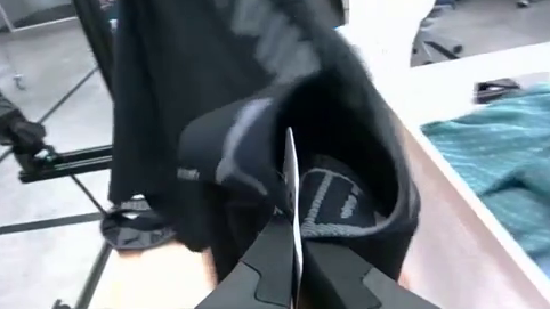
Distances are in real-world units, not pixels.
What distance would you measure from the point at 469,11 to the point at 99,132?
143.19 inches

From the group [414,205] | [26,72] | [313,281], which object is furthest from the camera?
[26,72]

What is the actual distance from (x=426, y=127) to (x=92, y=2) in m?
0.537

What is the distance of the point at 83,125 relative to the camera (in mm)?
3007

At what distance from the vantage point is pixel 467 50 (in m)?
3.023

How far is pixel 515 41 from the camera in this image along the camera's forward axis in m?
3.013

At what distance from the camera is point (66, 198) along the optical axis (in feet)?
6.985

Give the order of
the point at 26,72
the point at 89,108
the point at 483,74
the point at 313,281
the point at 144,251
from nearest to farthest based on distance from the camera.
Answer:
the point at 313,281, the point at 483,74, the point at 144,251, the point at 89,108, the point at 26,72

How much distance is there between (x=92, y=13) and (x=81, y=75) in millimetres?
3984

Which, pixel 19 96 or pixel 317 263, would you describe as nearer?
pixel 317 263

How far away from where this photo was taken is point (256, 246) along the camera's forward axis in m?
0.083

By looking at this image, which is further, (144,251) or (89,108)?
(89,108)

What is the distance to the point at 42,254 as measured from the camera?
1.733m

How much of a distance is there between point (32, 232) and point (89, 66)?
292.6cm

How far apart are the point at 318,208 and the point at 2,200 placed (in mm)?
2757

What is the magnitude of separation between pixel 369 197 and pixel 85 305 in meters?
0.478

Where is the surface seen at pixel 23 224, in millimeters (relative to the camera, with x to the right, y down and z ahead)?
(-1406, 388, 1981)

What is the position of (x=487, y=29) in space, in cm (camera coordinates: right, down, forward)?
(185.1, -109.0, 333.5)

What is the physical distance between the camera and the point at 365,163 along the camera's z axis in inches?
4.52

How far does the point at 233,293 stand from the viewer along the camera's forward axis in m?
0.062

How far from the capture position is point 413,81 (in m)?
0.384

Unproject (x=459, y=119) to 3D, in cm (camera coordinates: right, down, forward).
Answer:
(17.4, -3.3, 35.9)

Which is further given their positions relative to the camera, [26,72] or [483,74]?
[26,72]
